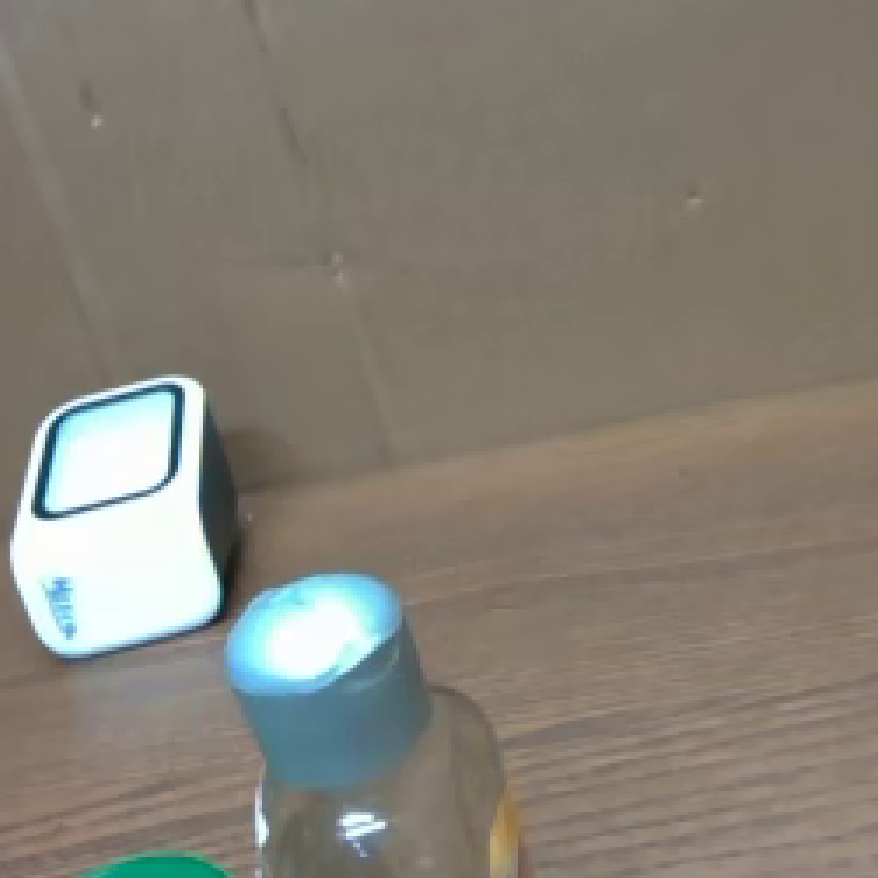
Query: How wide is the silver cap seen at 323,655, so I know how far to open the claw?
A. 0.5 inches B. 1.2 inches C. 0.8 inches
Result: B. 1.2 inches
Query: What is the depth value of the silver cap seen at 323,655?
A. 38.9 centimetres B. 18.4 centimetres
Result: B. 18.4 centimetres
